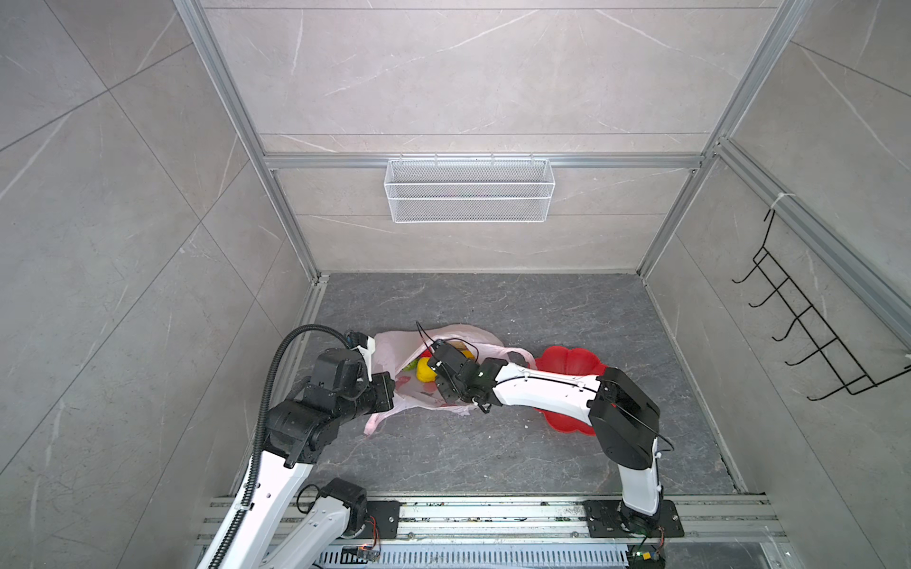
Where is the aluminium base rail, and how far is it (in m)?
(379, 524), 0.741 m
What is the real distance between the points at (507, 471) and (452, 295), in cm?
56.9
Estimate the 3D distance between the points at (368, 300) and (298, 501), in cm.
60.1
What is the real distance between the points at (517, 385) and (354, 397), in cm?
27.1
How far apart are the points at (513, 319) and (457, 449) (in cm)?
43.6
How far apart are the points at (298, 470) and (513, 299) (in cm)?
84.5
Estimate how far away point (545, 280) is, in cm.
121.8
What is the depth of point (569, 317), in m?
1.111
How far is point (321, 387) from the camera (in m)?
0.499
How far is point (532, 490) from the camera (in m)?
0.792
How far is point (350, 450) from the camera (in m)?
0.850
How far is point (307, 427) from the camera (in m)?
0.445
